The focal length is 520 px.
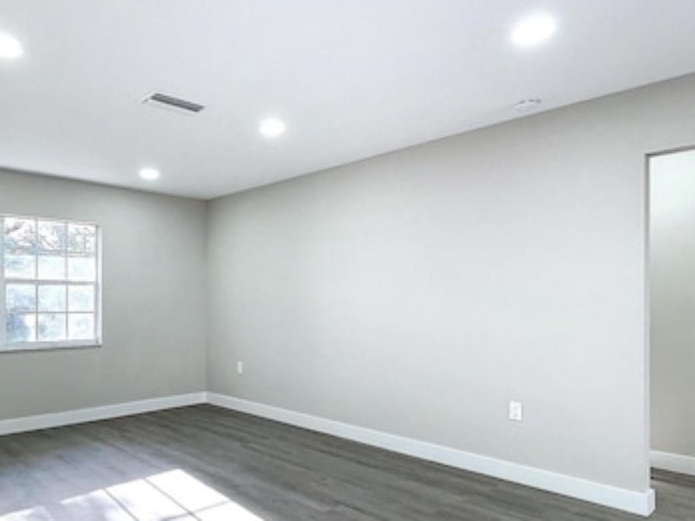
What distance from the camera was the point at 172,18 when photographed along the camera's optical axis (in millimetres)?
2365

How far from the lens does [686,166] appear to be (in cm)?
433

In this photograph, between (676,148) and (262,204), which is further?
(262,204)

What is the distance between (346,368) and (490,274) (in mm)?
1659

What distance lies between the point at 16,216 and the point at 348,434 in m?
3.88

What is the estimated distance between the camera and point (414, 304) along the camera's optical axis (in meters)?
4.48

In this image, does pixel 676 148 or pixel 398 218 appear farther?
pixel 398 218

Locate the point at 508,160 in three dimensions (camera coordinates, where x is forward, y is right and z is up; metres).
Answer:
(4.02, 1.12, 0.70)

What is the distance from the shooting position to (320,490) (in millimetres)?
3469

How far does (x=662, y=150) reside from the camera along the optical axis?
3.39 meters

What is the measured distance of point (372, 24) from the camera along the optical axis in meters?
2.53

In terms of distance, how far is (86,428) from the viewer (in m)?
4.91

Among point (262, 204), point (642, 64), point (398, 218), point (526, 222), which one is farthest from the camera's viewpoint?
point (262, 204)

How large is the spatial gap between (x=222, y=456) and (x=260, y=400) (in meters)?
1.60

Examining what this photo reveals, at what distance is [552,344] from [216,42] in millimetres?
2830

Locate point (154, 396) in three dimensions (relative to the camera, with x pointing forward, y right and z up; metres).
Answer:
(5.85, -2.29, -1.61)

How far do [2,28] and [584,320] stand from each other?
367 centimetres

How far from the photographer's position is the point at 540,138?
3.87m

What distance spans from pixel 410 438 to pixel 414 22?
319 cm

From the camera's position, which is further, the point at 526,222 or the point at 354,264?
the point at 354,264

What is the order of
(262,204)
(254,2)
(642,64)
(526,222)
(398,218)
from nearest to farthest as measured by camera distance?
1. (254,2)
2. (642,64)
3. (526,222)
4. (398,218)
5. (262,204)

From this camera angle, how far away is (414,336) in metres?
4.46

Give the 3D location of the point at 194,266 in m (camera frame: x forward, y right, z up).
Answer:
(6.38, -1.95, -0.09)
